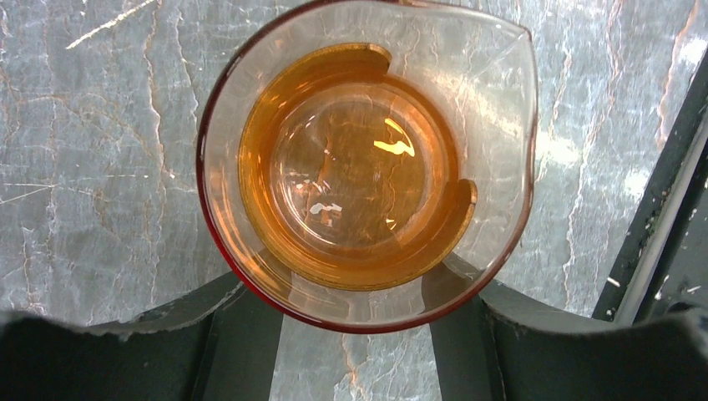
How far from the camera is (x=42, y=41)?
0.631ft

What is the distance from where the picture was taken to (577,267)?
212mm

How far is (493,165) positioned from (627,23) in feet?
0.368

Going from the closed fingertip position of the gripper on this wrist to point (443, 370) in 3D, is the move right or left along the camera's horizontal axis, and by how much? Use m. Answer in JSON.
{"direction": "right", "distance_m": 0.029}

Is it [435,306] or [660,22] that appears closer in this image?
[435,306]

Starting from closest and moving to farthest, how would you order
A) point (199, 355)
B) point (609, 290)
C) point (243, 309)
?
point (199, 355), point (243, 309), point (609, 290)

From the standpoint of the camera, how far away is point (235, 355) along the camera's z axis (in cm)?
8.4

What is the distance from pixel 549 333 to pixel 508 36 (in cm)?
19.4

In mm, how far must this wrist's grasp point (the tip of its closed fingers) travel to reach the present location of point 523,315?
84

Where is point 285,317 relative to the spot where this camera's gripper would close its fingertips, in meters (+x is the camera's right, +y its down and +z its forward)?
(-0.041, 0.049, 0.058)

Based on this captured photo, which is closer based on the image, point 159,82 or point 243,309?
point 243,309

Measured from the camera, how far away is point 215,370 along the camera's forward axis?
0.239ft

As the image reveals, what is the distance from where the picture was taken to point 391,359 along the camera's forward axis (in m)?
0.211

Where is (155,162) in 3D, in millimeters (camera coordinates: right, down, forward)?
(-113, -21, 199)

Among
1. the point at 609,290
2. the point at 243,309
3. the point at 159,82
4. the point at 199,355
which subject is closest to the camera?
the point at 199,355

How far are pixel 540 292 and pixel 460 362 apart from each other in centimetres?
14.3

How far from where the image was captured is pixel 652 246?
8.49 inches

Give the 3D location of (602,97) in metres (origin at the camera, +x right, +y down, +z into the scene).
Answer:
(0.140, -0.060, 0.207)

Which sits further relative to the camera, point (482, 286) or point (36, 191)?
point (36, 191)

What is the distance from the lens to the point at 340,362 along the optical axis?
21.0cm

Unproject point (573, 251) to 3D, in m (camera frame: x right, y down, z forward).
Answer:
(0.127, 0.029, 0.212)

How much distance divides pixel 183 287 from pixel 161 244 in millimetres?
27

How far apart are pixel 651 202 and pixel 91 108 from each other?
326mm

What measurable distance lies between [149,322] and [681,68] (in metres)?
0.285

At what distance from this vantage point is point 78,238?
7.85 inches

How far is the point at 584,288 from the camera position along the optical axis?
8.39 inches

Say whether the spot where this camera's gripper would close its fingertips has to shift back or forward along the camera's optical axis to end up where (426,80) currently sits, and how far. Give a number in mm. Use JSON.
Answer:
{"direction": "forward", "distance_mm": 52}
